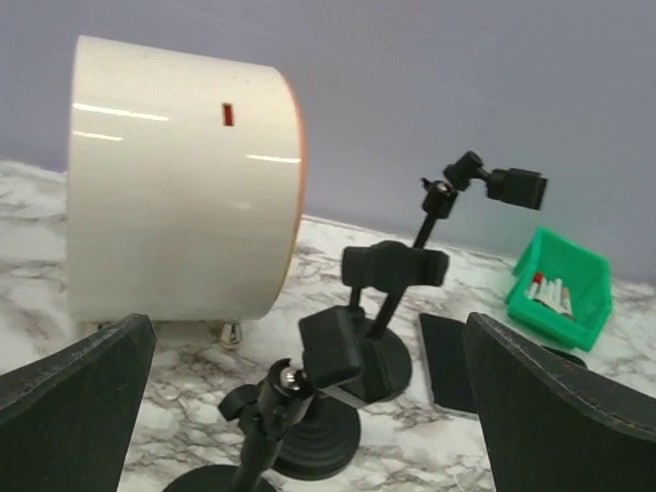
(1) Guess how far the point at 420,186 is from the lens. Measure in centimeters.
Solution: About 77.8cm.
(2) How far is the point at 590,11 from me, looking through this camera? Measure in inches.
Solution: About 25.4in.
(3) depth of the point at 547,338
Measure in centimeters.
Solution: About 71.0cm.
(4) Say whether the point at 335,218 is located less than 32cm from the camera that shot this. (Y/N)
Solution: N.
